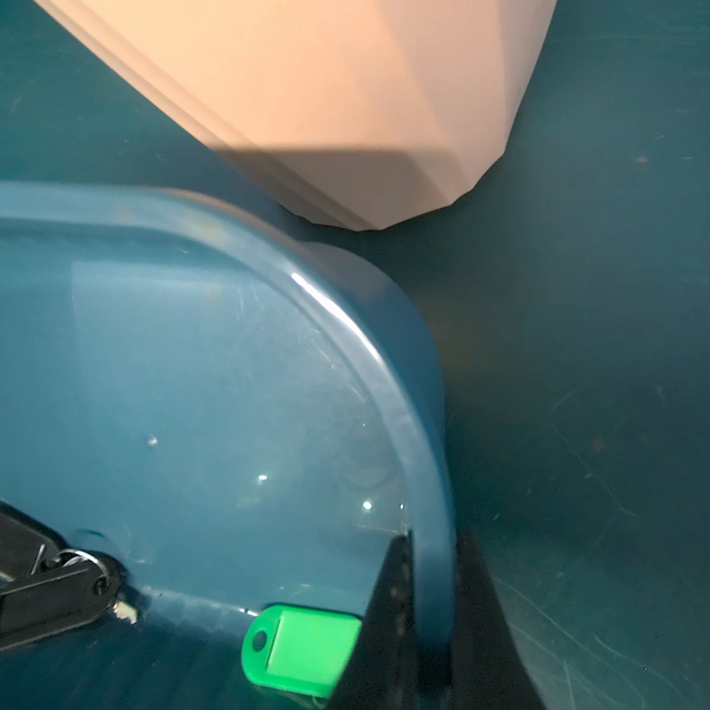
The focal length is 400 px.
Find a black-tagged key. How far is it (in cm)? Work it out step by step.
Pixel: (50, 602)
Edge pixels: (34, 574), (57, 633)
Apparent size = √((57 − 34)² + (633 − 574)²) = 63 px
True size ≈ 2.3 cm
Depth = focal length × true size ÷ apparent size = 400 × 2.3 ÷ 63 = 14.6 cm
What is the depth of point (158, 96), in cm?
11.4
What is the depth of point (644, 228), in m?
0.180
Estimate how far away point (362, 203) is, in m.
0.167
